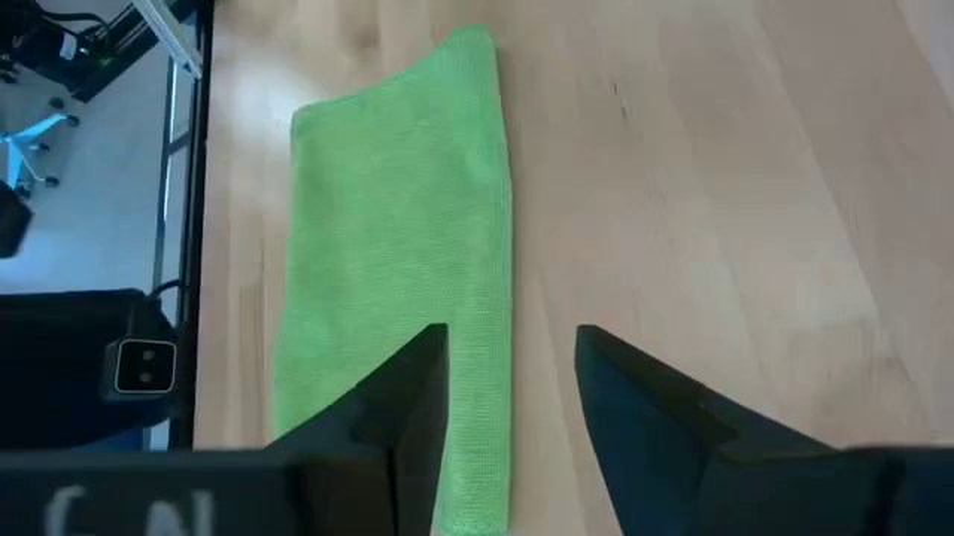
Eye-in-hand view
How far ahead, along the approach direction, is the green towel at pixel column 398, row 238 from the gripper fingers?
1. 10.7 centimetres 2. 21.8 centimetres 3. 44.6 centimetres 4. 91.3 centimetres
2.

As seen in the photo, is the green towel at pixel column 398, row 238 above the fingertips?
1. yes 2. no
1.

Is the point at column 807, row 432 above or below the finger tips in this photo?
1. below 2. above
1.

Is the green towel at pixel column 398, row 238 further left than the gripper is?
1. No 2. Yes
2.

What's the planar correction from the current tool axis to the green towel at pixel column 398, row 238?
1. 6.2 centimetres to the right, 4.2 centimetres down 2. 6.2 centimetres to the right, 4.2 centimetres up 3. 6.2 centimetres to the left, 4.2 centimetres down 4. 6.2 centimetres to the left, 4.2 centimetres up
3.

